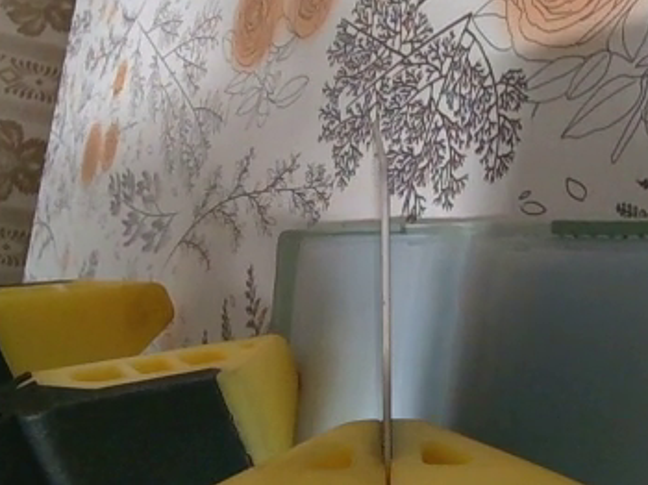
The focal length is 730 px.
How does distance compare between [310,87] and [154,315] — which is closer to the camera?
[310,87]

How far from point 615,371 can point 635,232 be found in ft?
0.073

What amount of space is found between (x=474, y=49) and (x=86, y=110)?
1.207 ft

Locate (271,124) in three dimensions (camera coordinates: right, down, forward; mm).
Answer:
(-17, -38, 234)

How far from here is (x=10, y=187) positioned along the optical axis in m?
0.622

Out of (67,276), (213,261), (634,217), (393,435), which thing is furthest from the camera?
(67,276)

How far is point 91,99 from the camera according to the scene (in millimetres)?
457

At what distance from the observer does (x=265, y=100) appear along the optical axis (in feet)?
0.785

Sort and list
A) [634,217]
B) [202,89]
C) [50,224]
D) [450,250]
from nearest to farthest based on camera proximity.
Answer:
[634,217] → [450,250] → [202,89] → [50,224]

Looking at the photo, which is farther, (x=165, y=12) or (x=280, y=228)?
(x=165, y=12)

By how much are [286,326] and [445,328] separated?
0.065 metres

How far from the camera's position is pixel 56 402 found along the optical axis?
139 mm

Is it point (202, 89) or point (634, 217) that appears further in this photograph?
point (202, 89)

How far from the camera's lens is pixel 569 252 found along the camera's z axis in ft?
0.396

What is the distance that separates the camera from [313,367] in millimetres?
184

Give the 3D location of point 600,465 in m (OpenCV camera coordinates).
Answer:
(0.042, 0.034, 0.110)

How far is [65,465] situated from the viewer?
139mm

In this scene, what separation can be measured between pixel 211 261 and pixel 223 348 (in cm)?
8.5

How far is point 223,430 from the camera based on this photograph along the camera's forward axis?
0.155 metres

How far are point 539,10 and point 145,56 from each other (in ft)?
0.895

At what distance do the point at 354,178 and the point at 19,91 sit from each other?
1.692ft

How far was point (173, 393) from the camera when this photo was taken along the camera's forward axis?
0.149m

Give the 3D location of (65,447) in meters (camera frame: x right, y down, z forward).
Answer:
(-0.047, 0.037, 0.138)
